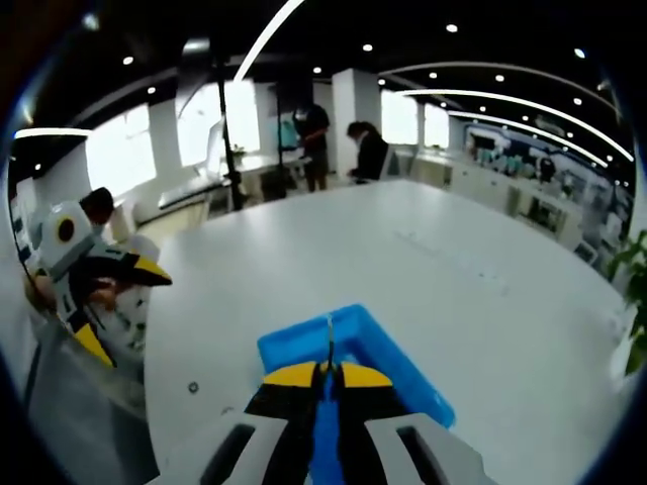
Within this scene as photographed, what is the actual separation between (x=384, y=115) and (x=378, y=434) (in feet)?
16.44

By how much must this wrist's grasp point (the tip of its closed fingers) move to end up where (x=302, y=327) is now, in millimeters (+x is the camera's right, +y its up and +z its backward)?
(-29, -12, -90)

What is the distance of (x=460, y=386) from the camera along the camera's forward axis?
18.0 cm

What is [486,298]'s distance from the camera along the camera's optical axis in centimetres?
29.5

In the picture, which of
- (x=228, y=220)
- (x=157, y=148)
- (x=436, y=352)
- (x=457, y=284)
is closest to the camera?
(x=436, y=352)

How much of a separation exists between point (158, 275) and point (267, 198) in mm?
2581

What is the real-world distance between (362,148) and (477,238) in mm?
1298

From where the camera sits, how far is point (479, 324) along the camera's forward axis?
25.1 cm

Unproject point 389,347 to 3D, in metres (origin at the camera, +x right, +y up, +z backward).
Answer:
(0.063, -0.088, -0.192)

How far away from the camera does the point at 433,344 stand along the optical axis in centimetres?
24.0

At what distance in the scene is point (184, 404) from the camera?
165 millimetres

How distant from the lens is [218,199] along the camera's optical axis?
6.190ft

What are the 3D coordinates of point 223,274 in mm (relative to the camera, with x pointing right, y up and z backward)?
(-201, -32, -388)

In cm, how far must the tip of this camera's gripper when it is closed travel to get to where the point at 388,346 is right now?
9.2

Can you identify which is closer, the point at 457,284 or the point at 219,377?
the point at 219,377

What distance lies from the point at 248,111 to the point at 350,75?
1.90 m

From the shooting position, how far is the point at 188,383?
7.55 inches

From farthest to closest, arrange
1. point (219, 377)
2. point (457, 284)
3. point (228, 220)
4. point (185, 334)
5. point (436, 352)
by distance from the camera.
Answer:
point (228, 220)
point (457, 284)
point (185, 334)
point (436, 352)
point (219, 377)

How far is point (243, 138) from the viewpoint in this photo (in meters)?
3.21

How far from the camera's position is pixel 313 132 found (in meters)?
2.06

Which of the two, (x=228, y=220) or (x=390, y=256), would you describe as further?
(x=228, y=220)

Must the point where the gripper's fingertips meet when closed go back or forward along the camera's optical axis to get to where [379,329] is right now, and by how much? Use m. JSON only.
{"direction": "forward", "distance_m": 0.079}

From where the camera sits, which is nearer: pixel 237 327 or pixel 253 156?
pixel 237 327

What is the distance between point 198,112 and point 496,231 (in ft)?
13.59

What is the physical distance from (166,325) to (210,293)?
104 millimetres

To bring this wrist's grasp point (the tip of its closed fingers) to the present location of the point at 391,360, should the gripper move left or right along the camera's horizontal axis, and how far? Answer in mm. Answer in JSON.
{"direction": "right", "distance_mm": 62}

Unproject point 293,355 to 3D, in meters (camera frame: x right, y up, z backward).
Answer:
(-0.037, -0.111, -0.225)
